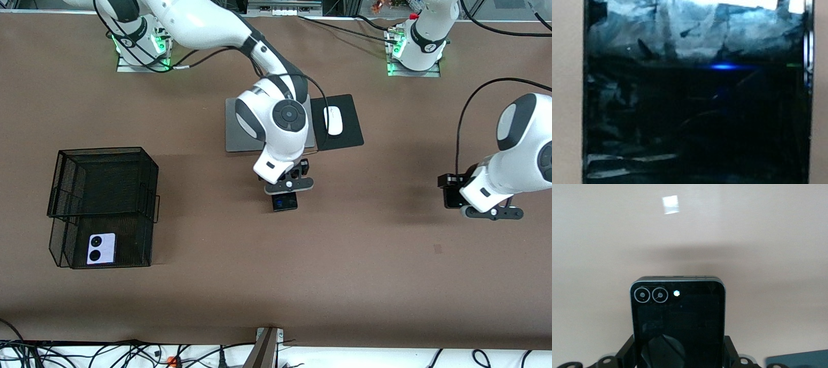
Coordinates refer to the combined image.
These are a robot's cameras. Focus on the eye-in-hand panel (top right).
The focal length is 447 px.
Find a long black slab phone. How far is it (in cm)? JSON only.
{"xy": [697, 102], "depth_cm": 13.9}
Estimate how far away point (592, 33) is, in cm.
14.0
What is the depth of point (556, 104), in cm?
27.1
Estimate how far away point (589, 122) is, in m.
0.141
